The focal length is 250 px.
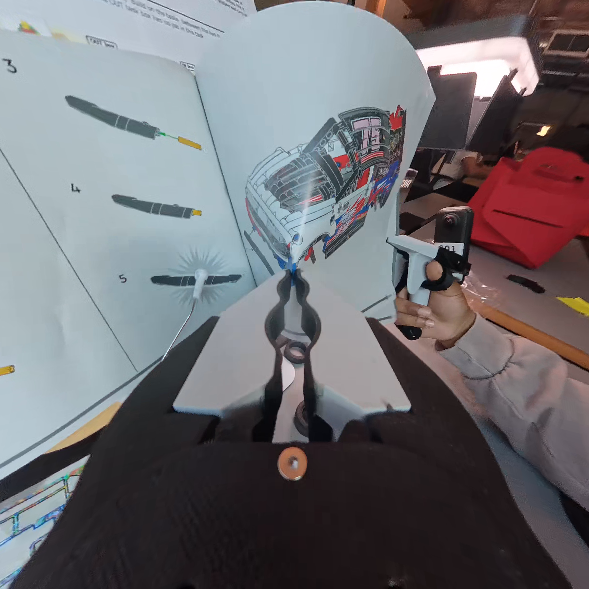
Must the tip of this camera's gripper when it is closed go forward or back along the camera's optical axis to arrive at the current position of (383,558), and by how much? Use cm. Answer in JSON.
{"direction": "back", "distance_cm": 11.4}

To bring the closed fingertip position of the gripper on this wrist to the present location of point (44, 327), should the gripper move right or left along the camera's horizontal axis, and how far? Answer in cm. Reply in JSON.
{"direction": "left", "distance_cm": 13.0}

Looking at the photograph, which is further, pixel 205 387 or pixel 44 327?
pixel 44 327

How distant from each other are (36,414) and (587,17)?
848.4 centimetres

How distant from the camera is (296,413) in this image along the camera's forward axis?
0.327 m

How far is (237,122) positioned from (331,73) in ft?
0.223

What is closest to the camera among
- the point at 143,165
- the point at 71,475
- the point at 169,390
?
the point at 169,390

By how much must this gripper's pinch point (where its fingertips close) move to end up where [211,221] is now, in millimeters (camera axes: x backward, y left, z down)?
(-48, 67, -45)

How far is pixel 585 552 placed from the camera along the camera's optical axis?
0.906 feet

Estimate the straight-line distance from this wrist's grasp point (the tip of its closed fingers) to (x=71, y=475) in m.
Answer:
0.318

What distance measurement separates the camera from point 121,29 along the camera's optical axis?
156mm

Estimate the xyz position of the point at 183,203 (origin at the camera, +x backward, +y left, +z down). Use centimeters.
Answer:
(-18.2, 8.1, -6.7)

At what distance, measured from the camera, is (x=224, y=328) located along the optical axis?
90 mm

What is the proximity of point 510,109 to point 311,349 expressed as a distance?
18.46 inches

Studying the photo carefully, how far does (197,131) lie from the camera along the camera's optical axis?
0.184m

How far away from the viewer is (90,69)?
13.8 centimetres

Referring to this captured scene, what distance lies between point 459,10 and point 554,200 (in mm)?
7377

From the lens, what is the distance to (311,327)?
104mm

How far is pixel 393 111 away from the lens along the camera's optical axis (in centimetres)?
16.4

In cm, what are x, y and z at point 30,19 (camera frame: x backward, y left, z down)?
(-12.4, 13.3, -13.8)

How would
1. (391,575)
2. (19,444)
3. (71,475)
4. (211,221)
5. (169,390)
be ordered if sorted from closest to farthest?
(391,575), (169,390), (19,444), (211,221), (71,475)

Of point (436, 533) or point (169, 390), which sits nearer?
point (436, 533)

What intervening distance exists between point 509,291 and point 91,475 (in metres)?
0.882

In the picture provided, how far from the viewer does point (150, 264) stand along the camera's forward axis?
6.70 inches

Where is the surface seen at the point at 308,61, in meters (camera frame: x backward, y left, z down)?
(-0.139, -0.008, -0.131)

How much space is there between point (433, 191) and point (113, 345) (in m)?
3.083
